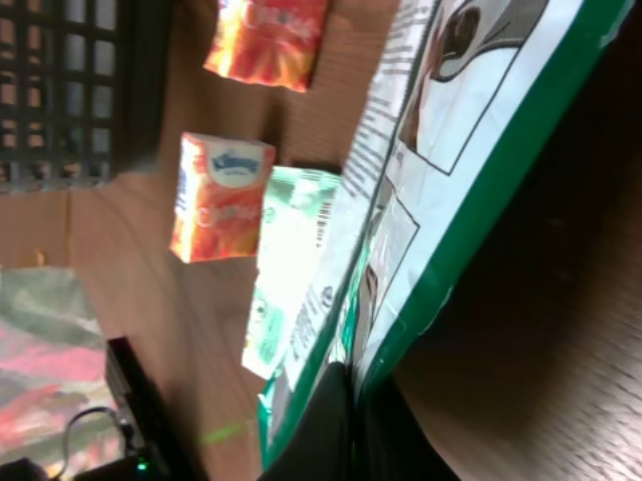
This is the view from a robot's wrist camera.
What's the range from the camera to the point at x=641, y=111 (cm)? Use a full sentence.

The point at x=641, y=111 appears at a camera distance of 12.0 cm.

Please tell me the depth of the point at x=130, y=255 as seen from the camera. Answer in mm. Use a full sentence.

Measured from the camera, the point at x=130, y=255 is 539 mm away.

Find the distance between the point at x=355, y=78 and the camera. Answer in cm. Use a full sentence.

The point at x=355, y=78 lies at roughly 21.5 cm from the camera.

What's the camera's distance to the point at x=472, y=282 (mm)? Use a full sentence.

The distance between the lens and the point at x=472, y=282 is 169 mm.

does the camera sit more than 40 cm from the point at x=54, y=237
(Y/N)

Y

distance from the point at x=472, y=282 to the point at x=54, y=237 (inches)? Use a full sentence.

The point at x=54, y=237 lies at a distance from the point at x=472, y=282 of about 35.3 in.

